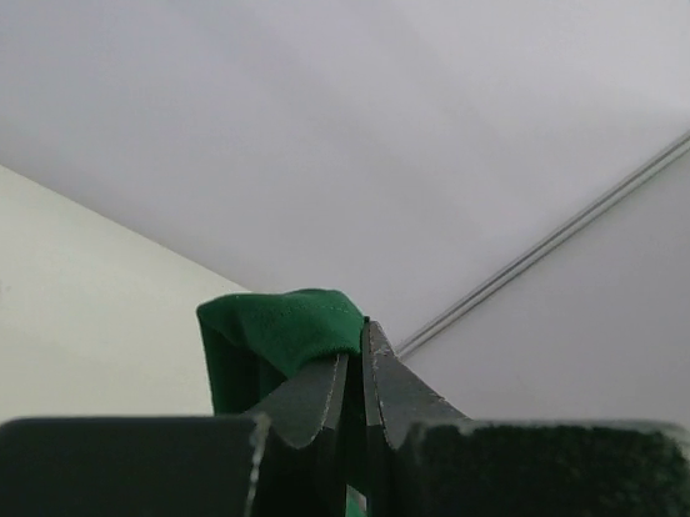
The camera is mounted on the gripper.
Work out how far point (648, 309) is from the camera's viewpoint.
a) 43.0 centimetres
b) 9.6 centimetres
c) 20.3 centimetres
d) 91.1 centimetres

d

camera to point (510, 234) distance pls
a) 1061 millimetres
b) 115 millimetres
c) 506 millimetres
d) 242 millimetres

a

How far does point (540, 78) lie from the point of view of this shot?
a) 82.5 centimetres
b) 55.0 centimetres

a

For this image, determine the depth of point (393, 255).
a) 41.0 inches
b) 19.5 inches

a

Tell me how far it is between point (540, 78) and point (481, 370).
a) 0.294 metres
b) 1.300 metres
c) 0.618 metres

c

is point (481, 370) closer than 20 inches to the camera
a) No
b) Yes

a

